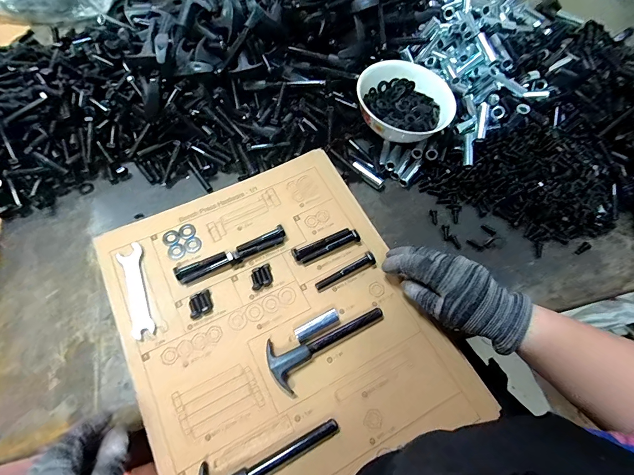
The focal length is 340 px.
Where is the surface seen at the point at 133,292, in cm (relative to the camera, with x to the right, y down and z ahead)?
(-20.6, 6.1, 38.1)

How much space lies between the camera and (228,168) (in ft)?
1.61

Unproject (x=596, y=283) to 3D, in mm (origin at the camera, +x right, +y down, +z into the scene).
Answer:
(357, 59, 435)

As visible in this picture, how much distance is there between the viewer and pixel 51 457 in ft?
0.83

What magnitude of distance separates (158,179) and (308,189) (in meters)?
0.21

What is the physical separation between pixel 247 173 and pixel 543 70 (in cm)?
45.8

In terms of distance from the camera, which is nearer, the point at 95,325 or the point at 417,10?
the point at 95,325

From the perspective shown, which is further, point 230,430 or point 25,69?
point 25,69

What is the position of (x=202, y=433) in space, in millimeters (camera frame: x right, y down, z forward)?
(-109, 186, 323)

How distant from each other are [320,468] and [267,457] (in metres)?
0.05

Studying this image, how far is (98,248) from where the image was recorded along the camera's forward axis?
1.320ft

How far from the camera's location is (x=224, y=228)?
424 millimetres

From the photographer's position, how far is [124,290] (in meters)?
0.38

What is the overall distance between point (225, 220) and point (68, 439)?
0.25 m

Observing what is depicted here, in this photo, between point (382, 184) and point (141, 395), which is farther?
point (382, 184)

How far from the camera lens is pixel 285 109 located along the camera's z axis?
0.51 metres

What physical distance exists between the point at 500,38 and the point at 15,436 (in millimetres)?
785

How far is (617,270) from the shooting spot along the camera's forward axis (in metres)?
0.44

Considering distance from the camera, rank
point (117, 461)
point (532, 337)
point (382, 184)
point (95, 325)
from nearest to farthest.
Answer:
point (117, 461) < point (532, 337) < point (95, 325) < point (382, 184)

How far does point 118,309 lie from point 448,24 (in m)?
0.58

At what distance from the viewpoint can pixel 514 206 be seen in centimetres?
46.5

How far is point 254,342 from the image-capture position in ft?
1.19

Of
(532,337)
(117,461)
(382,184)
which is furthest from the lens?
(382,184)
